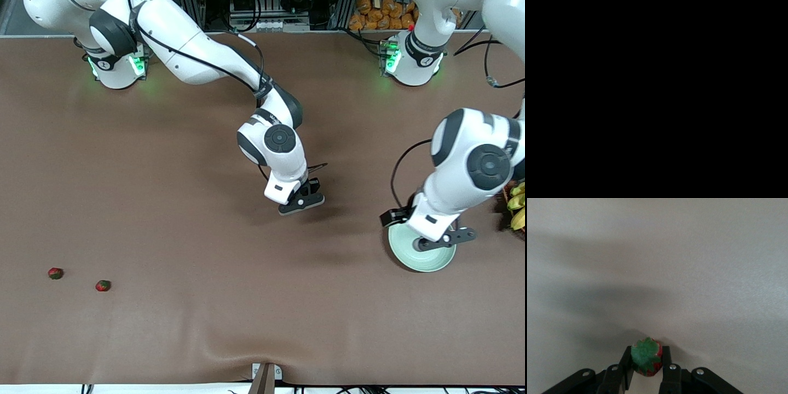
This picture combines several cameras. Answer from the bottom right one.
Would the strawberry at pixel (646, 357) go between two walls 6.3 cm apart? Return a boolean. true
